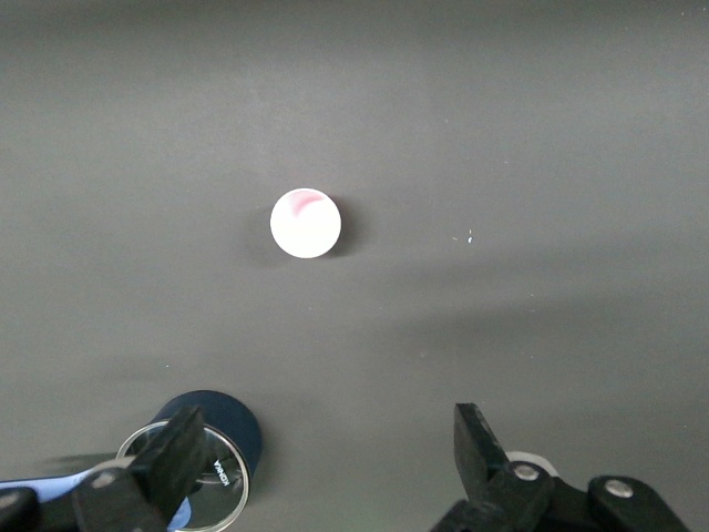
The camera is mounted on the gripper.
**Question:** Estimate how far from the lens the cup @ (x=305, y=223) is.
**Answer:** around 53.3 centimeters

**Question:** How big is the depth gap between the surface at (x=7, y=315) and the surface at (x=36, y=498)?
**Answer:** around 47.4 centimeters

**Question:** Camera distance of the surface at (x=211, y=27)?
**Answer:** around 49.8 centimeters

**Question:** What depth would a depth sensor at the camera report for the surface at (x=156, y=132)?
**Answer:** around 52.5 centimeters

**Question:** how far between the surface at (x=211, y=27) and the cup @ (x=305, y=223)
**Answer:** around 25.2 centimeters

